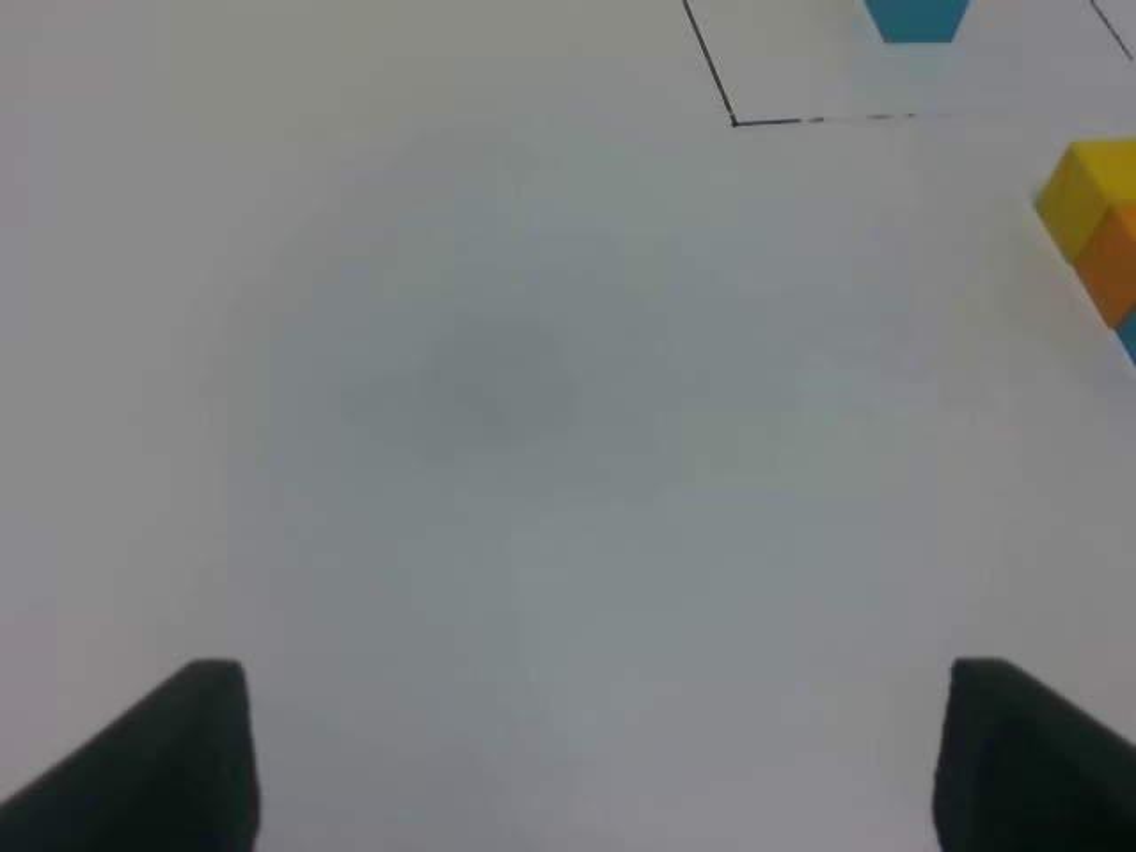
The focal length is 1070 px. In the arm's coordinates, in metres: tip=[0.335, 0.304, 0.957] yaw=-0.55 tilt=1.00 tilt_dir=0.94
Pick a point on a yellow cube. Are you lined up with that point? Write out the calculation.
Yellow cube: at (1083, 194)
Spot straight below the gripper: below the image
Offset right in the image ≈ 0.245 m
Offset up in the image ≈ 0.304 m
Image right, in the arm's axes = (cos(yaw), sin(yaw)) = (cos(-0.55), sin(-0.55)) = (0.853, -0.523)
Image up, in the arm's axes = (-sin(yaw), cos(yaw)) = (0.523, 0.853)
Move = offset right * image right + offset up * image up = 0.245 * (0.853, -0.523) + 0.304 * (0.523, 0.853) = (0.368, 0.131) m
Goal = tip + move = (0.335, 0.304) + (0.368, 0.131) = (0.703, 0.435) m
Length of the move = sqrt(0.368^2 + 0.131^2) = 0.391 m
Lined up (within 0.02 m)? 0.391 >= 0.02, so no
